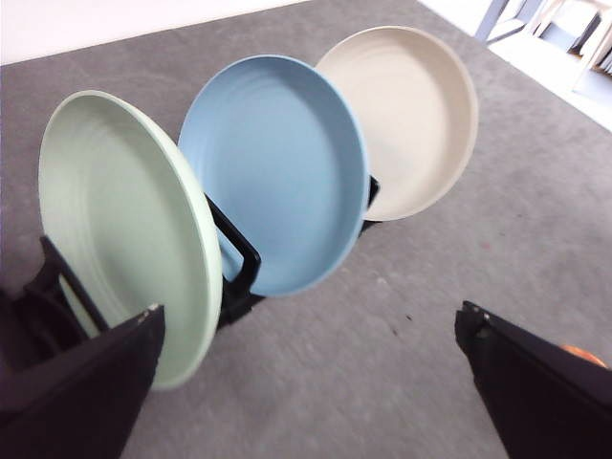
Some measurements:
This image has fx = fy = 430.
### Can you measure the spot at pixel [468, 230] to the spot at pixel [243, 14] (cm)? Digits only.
52.2

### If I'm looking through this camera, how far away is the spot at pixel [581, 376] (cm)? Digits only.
8.7

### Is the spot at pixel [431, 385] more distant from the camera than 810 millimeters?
No

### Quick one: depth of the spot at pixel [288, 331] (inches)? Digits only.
15.9

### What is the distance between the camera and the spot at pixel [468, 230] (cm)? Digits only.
53.7

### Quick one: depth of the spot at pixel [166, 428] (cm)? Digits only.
33.6

